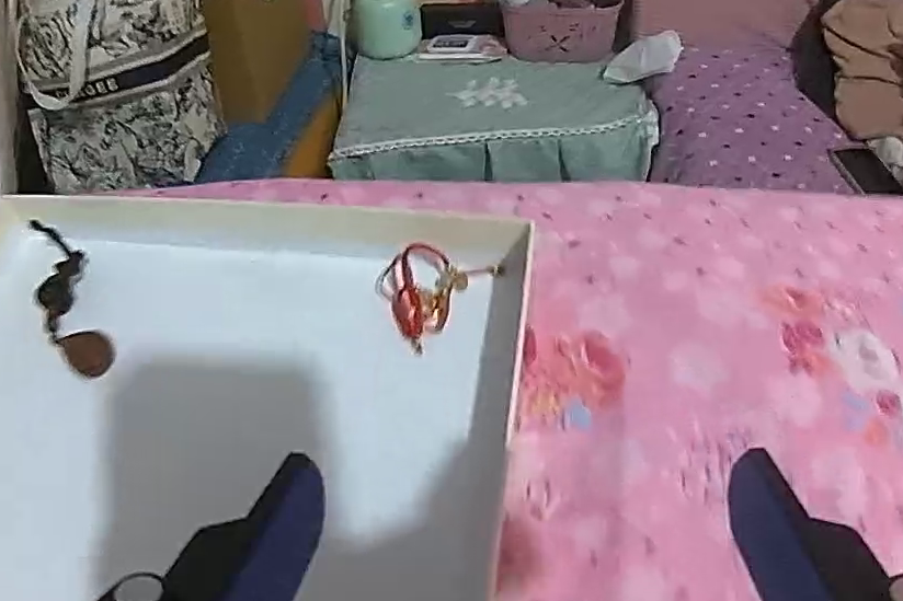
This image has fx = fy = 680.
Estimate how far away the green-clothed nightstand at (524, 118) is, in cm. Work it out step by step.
Physical span: about 45.5 cm
Edges: (342, 116), (655, 121)
Span in the image = sqrt((655 - 342)^2 + (121 - 116)^2) = 313 px
Distance from the camera = focal length * physical span / span in the image = 680 * 45.5 / 313 = 98.8 cm
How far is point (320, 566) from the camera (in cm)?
23.1
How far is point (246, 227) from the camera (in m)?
0.325
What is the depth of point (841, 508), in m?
0.234
